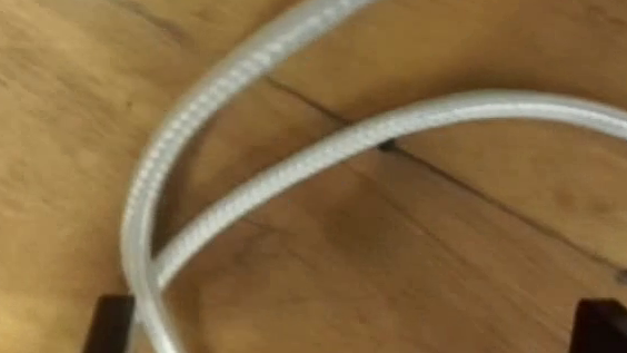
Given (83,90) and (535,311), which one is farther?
(535,311)

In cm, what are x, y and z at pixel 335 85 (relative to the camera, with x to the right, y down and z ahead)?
(0.4, -2.0, 18.0)

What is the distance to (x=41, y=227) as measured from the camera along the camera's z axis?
17.8cm

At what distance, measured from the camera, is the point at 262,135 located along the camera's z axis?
0.592 feet

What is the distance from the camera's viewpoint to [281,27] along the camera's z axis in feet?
0.574

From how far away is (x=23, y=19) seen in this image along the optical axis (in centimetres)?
16.7

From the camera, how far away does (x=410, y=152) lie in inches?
7.33

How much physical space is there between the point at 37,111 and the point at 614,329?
0.121 m

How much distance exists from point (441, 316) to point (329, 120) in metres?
0.055

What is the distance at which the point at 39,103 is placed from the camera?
0.172 m

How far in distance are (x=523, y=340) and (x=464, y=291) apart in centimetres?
2.0

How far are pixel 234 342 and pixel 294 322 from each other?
0.049ft

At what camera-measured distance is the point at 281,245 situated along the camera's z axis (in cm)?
18.7

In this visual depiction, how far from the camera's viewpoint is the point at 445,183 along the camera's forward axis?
0.189 m

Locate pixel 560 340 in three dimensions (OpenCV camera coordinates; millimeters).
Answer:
(58, 39, 202)

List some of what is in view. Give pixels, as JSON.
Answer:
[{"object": "white rope", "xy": [487, 106]}]
